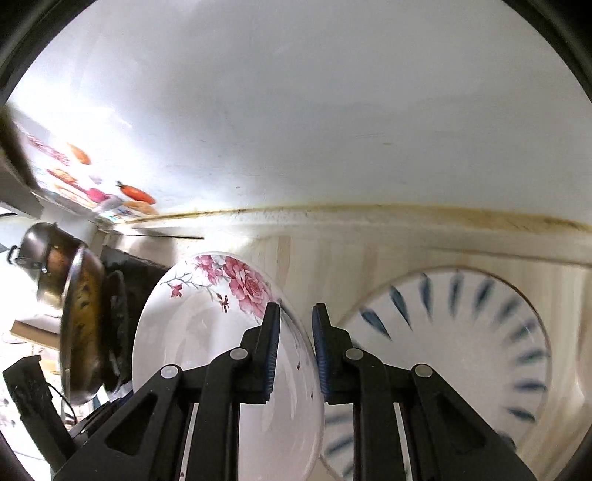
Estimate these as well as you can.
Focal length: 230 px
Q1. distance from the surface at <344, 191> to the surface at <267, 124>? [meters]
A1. about 0.08 metres

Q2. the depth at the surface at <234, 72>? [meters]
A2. about 0.08 metres

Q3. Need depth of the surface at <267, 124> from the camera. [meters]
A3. about 0.11 metres

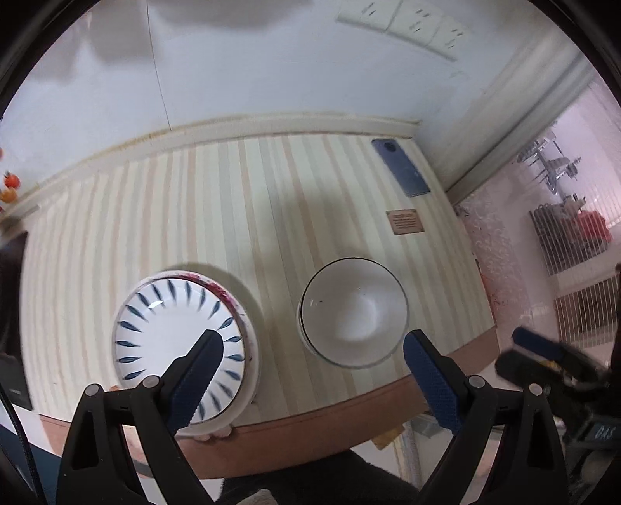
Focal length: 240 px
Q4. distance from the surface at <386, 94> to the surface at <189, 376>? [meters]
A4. about 0.52 metres

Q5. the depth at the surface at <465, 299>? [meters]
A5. about 0.38 metres

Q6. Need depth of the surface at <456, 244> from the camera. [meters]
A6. about 0.41 metres

